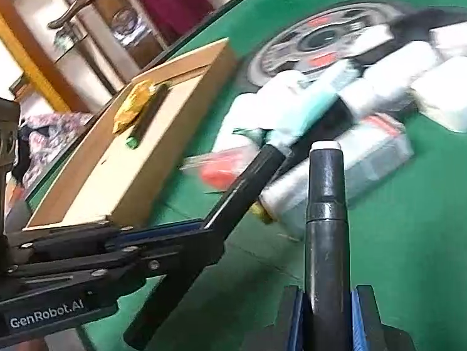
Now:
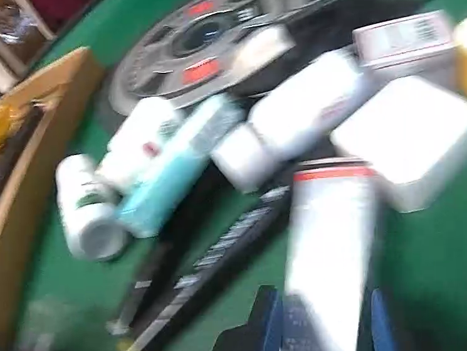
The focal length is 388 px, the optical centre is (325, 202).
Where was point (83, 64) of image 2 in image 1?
[222, 52]
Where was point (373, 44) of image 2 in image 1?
[441, 37]
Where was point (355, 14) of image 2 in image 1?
[430, 21]
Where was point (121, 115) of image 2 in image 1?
[258, 86]
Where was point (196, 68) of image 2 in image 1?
[319, 58]
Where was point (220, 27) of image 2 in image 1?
[336, 34]
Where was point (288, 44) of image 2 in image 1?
[388, 37]
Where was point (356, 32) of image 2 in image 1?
[431, 30]
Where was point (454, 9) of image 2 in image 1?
out of view
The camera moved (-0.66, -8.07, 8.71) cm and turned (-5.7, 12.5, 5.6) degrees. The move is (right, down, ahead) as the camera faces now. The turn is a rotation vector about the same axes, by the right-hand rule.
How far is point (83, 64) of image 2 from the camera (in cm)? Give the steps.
Same point in image 1: (222, 52)
Lens distortion: too large to triangulate
Estimated depth ~ 30.0 cm
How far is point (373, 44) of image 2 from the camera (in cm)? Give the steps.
Same point in image 1: (441, 37)
Lens distortion: too large to triangulate
Estimated depth ~ 17.9 cm
